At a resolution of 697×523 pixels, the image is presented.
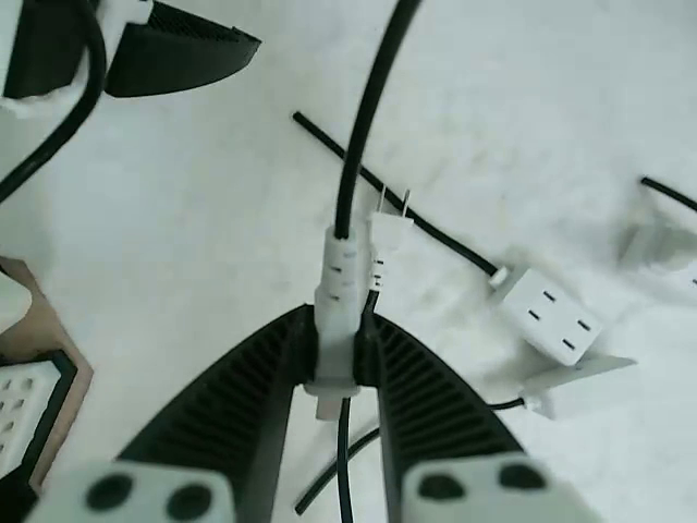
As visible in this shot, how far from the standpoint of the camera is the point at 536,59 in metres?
0.271

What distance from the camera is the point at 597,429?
259mm

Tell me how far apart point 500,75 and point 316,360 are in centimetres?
21.1

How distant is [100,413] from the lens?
243 mm

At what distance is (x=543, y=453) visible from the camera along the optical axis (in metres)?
0.256

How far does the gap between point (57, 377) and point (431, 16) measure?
26.3 centimetres

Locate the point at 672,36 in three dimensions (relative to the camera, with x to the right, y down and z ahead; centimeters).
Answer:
(18.7, -12.3, 27.8)

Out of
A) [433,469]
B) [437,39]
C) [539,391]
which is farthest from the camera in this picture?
[437,39]

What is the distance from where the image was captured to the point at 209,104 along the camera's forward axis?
256 millimetres

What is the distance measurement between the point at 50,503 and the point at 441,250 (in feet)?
0.710

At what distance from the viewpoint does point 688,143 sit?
27.5 cm

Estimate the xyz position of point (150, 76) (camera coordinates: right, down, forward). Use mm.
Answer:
(-60, -55, 155)

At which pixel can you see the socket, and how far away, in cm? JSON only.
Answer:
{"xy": [550, 316], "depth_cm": 24.1}

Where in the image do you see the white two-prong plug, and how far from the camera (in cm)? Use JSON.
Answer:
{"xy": [335, 286], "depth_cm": 11.7}

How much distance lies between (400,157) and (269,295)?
10.0 centimetres

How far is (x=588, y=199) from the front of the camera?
0.267 metres

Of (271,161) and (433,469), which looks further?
(271,161)

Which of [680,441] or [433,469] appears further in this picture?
[680,441]

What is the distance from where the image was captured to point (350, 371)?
0.411 feet
